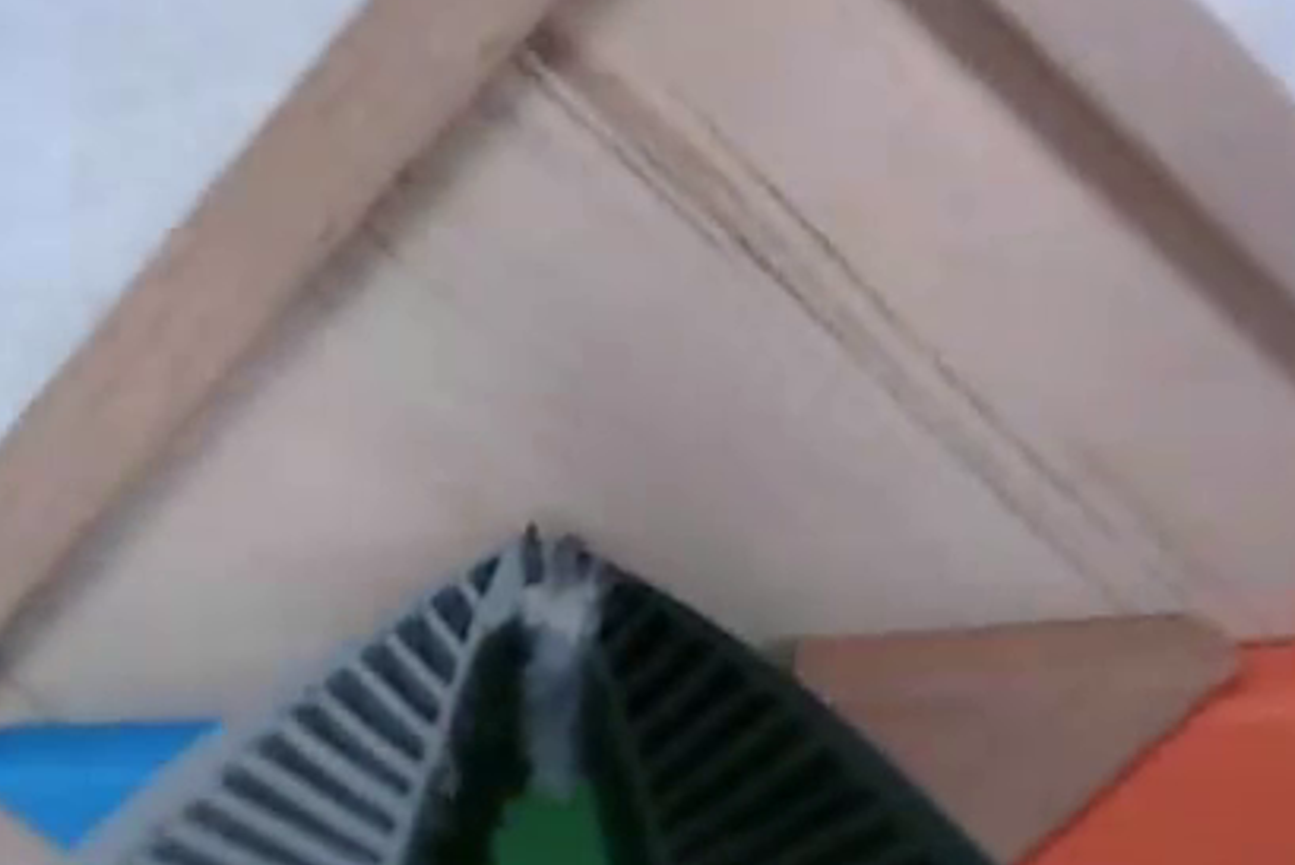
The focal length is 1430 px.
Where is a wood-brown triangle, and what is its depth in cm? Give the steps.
Position in the image: (1005, 708)
Endpoints: (1007, 624), (1023, 855)
Size in the image = sqrt((1023 - 1007)^2 + (855 - 624)^2) = 232 px
Real size: about 2.1 cm
Depth = focal length * real size / size in the image = 1430 * 2.1 / 232 = 12.9 cm
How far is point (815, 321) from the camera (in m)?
0.12
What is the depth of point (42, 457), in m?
0.12
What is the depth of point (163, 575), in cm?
12.6
